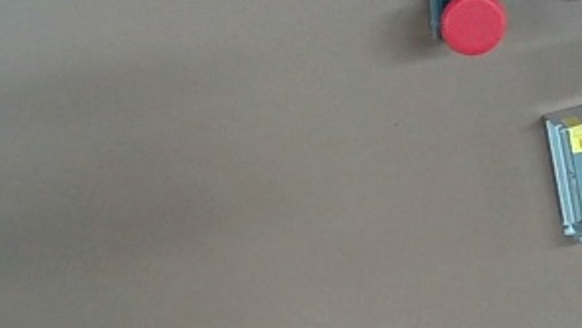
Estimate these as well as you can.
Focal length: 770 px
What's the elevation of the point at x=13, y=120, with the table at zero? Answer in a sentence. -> Its height is 0.0cm.
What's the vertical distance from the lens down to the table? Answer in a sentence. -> It's 53.0cm up.
